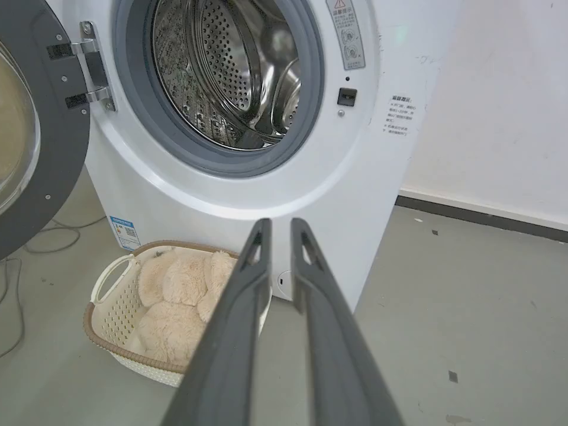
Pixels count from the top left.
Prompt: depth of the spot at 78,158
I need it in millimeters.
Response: approx. 478 millimeters

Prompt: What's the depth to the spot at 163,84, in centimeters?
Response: approx. 53.4 centimeters

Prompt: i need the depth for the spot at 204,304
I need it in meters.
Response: approx. 0.520 meters

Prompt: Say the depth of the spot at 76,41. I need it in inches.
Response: approx. 17.2 inches

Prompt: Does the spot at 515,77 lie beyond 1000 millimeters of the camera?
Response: nope

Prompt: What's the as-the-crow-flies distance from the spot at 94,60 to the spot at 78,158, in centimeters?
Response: approx. 16.3 centimeters

